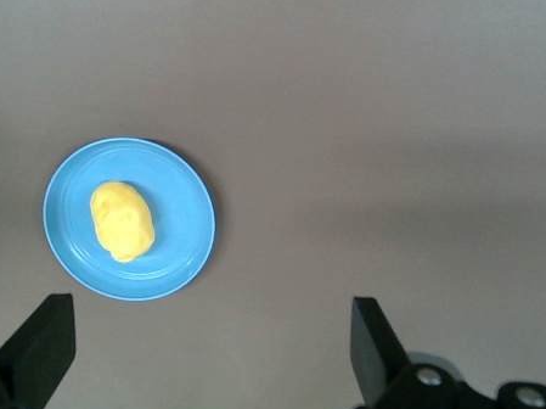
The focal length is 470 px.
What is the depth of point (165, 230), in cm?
55.3
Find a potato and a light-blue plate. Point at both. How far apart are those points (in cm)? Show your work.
Potato: pixel (122, 220), depth ≈ 50.6 cm
Light-blue plate: pixel (183, 257), depth ≈ 55.8 cm
Offset in the image plane ≈ 7.8 cm
Depth offset = 55.8 - 50.6 = 5.2 cm
Total distance = √(offset in the image plane² + depth offset²) = √(7.8² + 5.2²) = 9.4 cm
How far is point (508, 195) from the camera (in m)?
0.54
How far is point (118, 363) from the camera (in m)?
0.60
